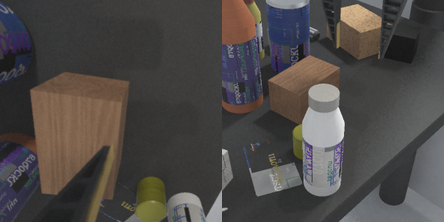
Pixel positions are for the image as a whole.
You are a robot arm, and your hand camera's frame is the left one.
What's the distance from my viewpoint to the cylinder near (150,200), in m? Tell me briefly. Measured from the camera, the cylinder near (150,200) is 0.179 meters away.
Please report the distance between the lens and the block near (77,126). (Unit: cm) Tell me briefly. The block near (77,126) appears at a camera distance of 13.5 centimeters.
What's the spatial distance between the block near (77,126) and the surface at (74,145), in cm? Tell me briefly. Taking depth into account, the block near (77,126) and the surface at (74,145) are 1.7 centimeters apart.
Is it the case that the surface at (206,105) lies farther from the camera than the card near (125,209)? nope
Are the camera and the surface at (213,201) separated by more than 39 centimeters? nope
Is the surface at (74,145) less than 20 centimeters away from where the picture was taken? yep
